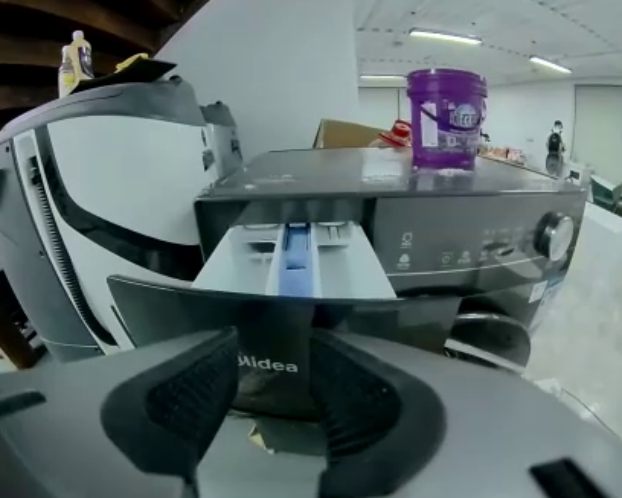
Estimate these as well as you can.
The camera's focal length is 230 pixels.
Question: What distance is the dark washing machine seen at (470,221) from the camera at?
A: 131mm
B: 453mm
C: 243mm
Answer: C

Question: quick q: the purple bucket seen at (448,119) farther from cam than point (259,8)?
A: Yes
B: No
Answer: B

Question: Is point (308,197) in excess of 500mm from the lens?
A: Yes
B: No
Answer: B

